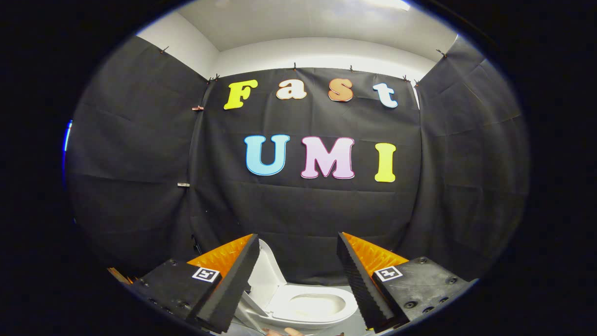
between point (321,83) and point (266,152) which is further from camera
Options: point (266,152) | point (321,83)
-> point (321,83)
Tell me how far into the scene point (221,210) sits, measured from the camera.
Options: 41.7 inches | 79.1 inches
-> 41.7 inches
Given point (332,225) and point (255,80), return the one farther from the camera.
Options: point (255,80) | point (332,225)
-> point (255,80)
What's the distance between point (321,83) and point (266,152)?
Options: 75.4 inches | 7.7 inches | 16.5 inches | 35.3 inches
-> 35.3 inches
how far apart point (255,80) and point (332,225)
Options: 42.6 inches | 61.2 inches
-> 61.2 inches
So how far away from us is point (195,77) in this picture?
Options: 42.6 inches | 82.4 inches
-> 42.6 inches
